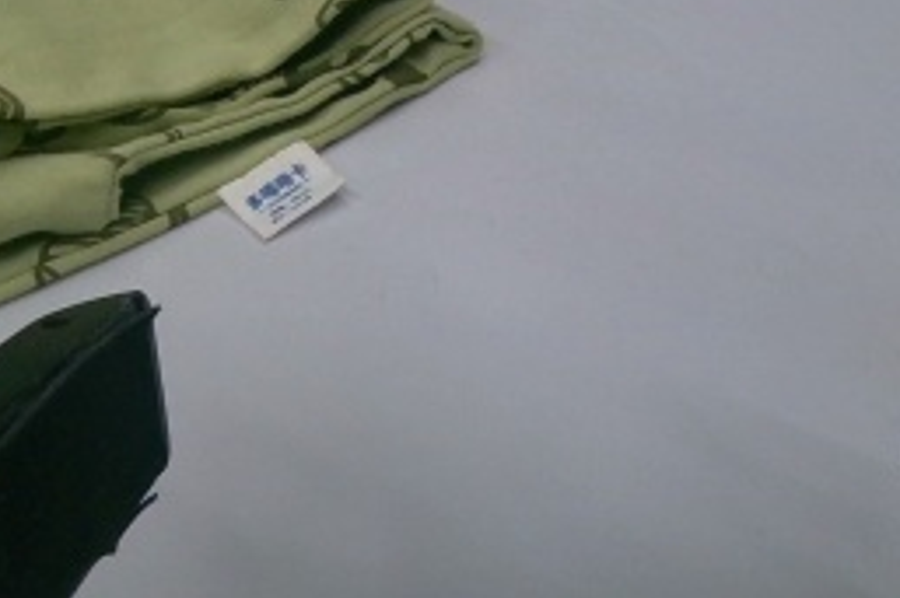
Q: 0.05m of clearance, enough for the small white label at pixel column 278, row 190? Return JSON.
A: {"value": true}
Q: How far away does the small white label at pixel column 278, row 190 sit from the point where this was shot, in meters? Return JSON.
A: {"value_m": 0.189}
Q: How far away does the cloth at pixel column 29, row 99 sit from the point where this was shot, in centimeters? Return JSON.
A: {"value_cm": 17.5}
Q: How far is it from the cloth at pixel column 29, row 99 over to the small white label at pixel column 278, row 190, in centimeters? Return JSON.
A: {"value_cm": 5.9}
